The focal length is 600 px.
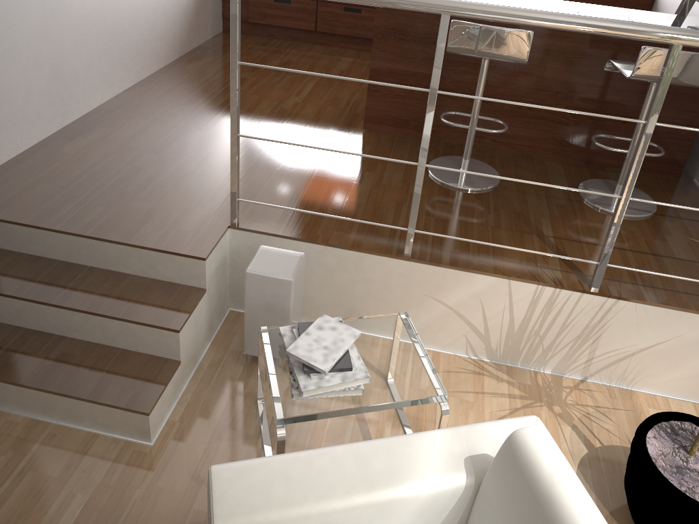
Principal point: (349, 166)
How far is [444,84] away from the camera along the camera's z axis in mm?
3439

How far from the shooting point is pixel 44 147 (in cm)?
305

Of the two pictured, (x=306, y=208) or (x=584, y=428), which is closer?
(x=584, y=428)

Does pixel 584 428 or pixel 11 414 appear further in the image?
pixel 584 428

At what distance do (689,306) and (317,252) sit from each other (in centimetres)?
149

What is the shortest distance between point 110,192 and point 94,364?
32.0 inches

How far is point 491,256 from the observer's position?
2.53 metres

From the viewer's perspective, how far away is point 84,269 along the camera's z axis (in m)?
2.45

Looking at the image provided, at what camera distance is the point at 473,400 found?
7.88 feet

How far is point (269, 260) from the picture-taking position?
2322mm

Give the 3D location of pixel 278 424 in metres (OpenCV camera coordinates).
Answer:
(-0.21, 0.77, 1.77)

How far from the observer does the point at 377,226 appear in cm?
267

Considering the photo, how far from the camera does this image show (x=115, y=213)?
8.44ft

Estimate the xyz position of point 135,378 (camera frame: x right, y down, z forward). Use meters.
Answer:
(-0.77, 0.77, 2.16)

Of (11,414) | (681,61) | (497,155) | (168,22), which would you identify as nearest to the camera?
(11,414)

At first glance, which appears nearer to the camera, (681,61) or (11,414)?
(11,414)

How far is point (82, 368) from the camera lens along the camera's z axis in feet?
7.15

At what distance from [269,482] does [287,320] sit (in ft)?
3.07

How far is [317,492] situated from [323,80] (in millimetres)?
3316

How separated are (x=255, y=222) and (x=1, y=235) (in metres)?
1.05

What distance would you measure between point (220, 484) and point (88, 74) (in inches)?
107

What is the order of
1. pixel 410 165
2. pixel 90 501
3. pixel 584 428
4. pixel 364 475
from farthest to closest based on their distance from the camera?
pixel 410 165
pixel 584 428
pixel 90 501
pixel 364 475

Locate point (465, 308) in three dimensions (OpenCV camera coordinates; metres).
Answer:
(0.49, 0.60, 2.52)
